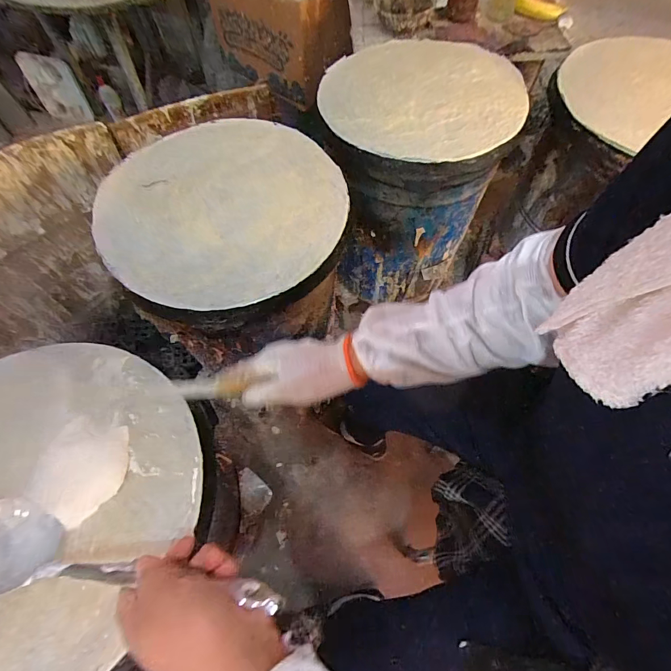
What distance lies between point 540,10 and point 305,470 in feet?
4.564

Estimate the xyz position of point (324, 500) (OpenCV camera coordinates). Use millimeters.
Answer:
(-29, 457, 1051)

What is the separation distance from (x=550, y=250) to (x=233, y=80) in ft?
5.126

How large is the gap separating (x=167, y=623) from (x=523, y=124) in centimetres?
84.3

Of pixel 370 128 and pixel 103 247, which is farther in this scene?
pixel 370 128

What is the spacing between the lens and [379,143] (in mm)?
666

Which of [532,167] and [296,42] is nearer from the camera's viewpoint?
[532,167]

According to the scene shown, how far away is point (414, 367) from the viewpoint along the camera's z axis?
40.2cm

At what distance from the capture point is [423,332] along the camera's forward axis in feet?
1.293

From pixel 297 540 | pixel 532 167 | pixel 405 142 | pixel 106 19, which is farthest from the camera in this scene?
pixel 106 19

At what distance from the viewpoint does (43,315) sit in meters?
1.110

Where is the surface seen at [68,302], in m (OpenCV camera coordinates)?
(-0.805, -0.100, 1.146)

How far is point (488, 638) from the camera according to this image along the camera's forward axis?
0.430 metres

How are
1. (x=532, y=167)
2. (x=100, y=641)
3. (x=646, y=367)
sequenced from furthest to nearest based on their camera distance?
(x=532, y=167), (x=100, y=641), (x=646, y=367)

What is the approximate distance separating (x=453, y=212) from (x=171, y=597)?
30.44 inches

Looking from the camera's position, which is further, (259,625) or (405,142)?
(405,142)

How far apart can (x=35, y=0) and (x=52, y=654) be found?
1877mm

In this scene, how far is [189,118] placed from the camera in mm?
914

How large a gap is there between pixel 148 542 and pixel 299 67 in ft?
4.252

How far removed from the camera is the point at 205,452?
467 mm

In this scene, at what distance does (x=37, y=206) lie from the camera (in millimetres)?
911

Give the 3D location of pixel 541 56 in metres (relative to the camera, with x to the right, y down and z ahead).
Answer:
(0.503, -0.680, 0.925)

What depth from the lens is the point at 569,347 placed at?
0.250 metres
